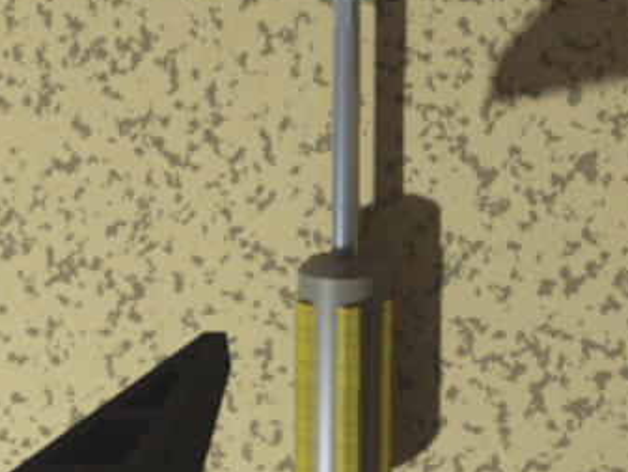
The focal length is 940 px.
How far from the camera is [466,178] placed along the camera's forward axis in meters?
0.248

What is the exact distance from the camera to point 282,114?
0.851ft

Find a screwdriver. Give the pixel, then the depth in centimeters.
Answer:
(343,323), 23.8 centimeters

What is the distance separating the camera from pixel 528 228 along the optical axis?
0.246 metres

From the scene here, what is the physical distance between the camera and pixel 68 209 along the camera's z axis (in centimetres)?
28.2

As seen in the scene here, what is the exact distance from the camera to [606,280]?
24.3 centimetres

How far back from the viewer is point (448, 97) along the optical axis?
24.6 cm
